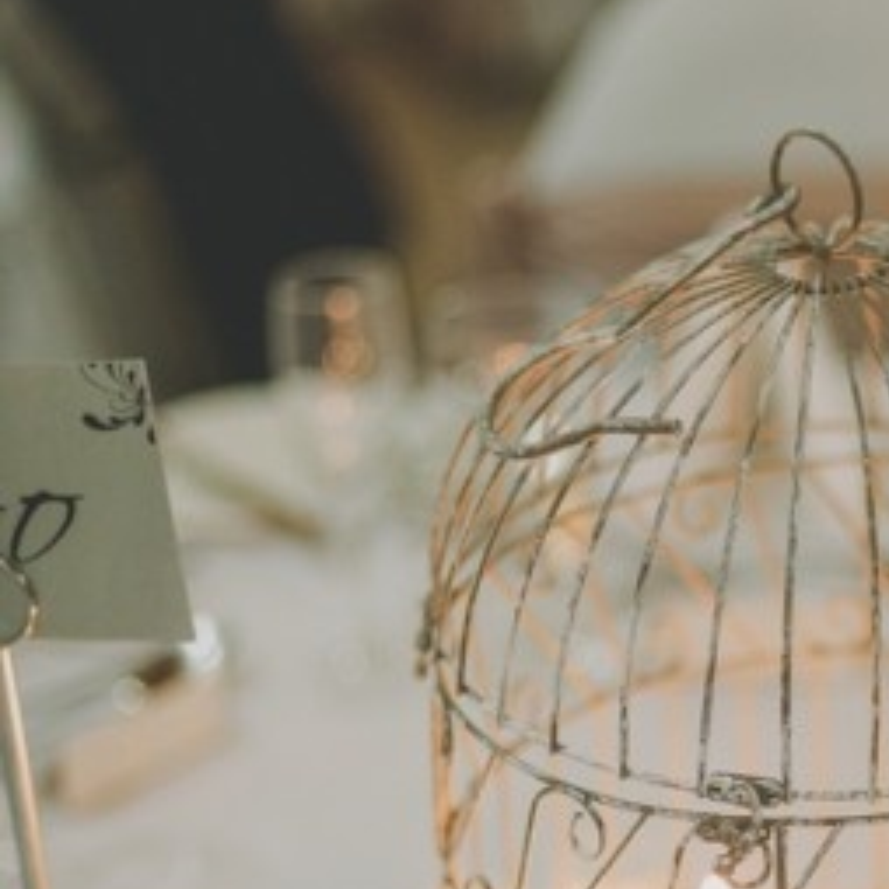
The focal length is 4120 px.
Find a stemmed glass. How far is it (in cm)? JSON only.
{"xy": [348, 411], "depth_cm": 147.5}
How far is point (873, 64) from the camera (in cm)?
189.7
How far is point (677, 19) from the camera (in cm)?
189.0
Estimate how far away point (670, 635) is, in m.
1.477
